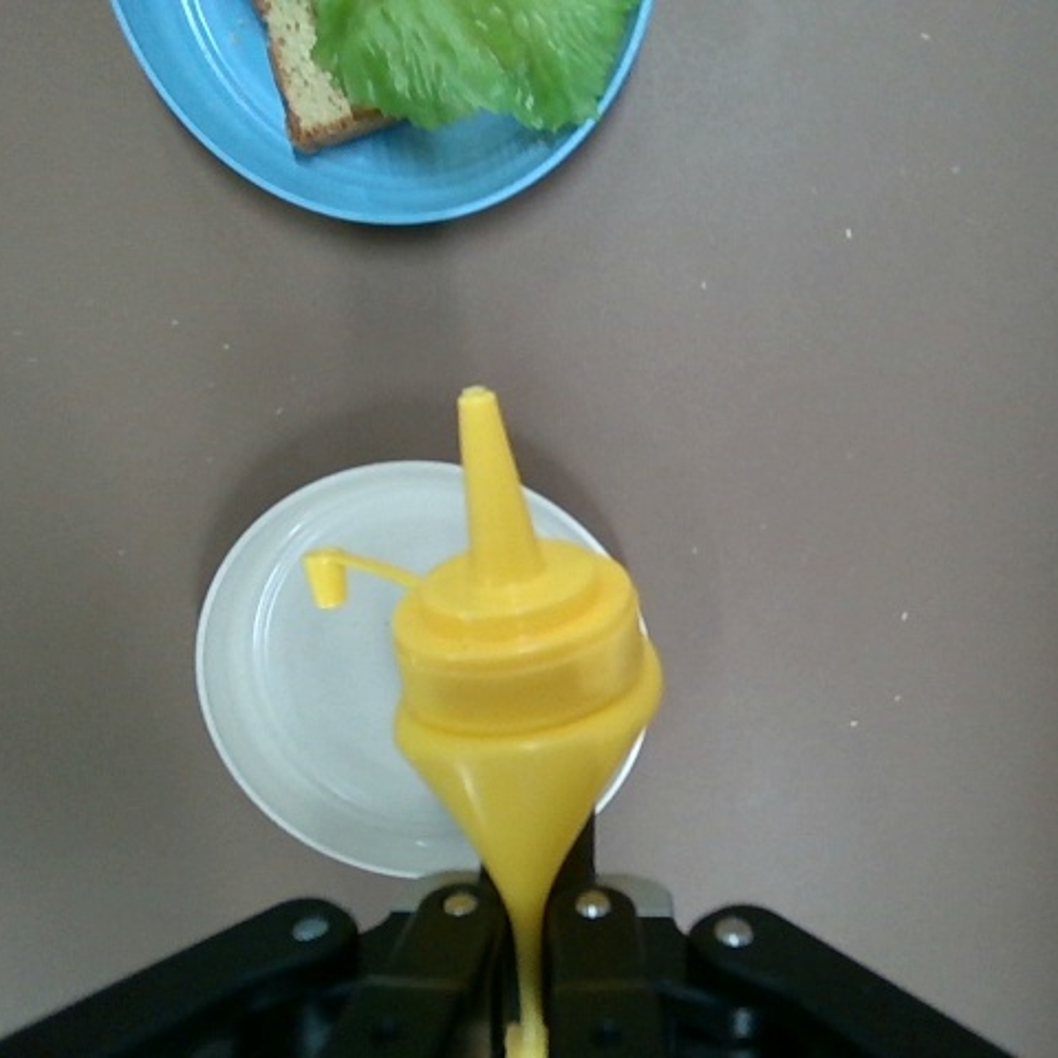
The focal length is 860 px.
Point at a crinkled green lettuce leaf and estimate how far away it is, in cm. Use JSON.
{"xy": [430, 65], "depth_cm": 28.5}
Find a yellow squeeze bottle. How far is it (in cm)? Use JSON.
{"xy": [527, 660], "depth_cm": 11.9}
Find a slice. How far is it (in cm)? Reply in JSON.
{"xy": [322, 120], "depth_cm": 31.1}
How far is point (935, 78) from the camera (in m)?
0.333
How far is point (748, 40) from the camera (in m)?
0.327
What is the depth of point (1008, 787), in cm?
43.0
